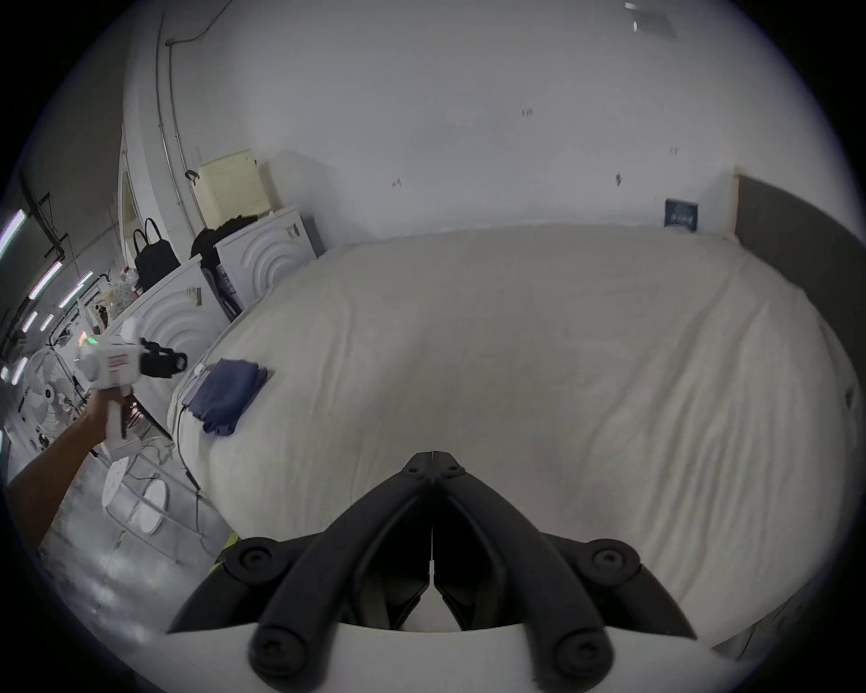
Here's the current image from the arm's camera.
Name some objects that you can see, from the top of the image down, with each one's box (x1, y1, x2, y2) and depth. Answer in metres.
- white washing machine: [214, 206, 316, 310]; 1.004 m
- blue folded cloth: [189, 359, 267, 436]; 0.431 m

